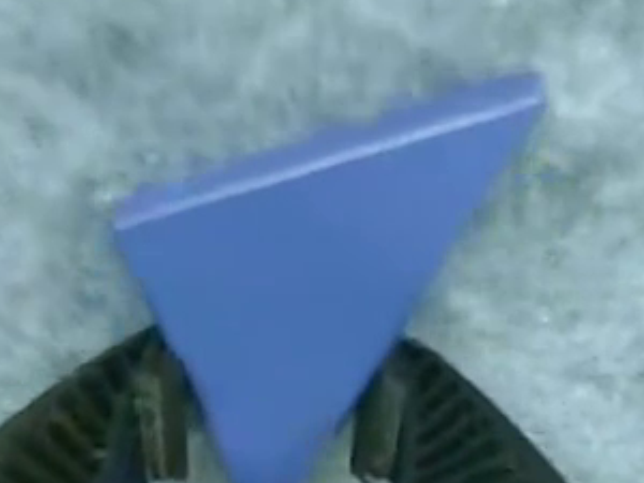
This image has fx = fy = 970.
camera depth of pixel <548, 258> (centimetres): 12.4
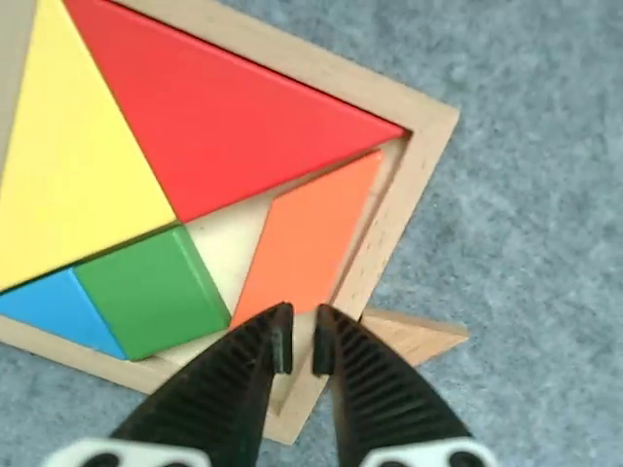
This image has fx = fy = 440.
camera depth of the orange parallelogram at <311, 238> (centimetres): 13.1
